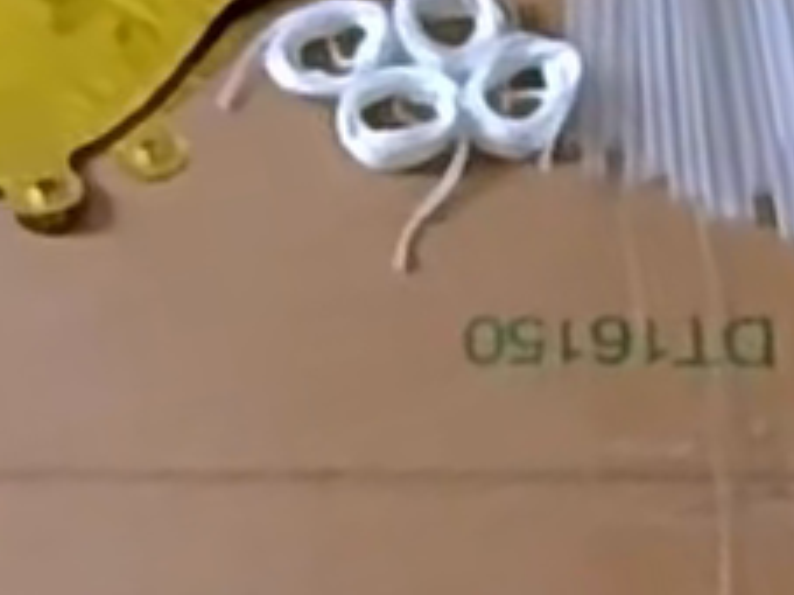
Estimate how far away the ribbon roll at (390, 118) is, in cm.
53.2
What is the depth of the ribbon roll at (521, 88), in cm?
53.4
